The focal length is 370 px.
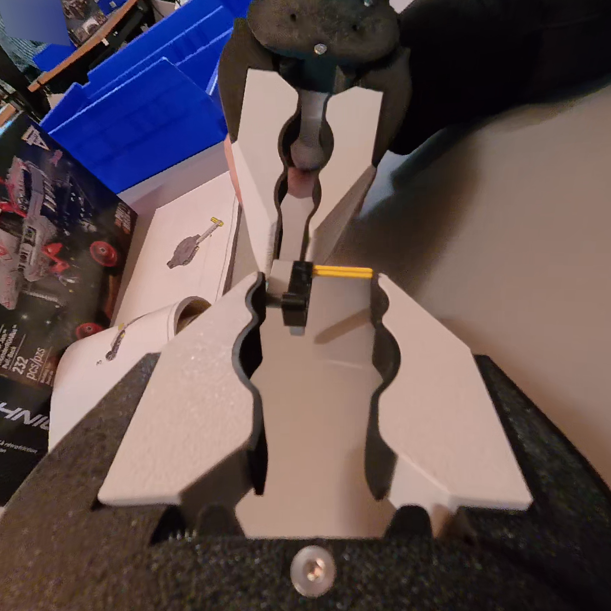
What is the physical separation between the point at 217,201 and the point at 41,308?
0.596ft

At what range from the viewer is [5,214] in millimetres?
307

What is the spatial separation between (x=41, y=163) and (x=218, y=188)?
16.1 cm

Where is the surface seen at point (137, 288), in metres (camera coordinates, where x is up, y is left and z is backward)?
(0.016, 0.159, -0.362)

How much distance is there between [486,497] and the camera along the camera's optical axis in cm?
6.1

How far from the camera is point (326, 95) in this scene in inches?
7.80

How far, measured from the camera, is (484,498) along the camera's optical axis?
2.39 inches

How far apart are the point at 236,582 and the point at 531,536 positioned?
0.045m

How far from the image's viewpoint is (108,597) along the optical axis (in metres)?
0.047

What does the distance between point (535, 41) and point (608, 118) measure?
0.205ft

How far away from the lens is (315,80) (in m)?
0.192

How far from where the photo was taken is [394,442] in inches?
2.77

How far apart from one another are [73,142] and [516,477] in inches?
22.48

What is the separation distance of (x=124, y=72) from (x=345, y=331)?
620mm

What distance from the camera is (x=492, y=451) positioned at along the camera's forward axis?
0.068m

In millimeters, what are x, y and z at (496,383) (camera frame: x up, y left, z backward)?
(-18, -45, -84)

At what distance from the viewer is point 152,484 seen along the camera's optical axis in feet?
0.211

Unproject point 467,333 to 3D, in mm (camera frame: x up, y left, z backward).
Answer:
(-15, -82, -182)
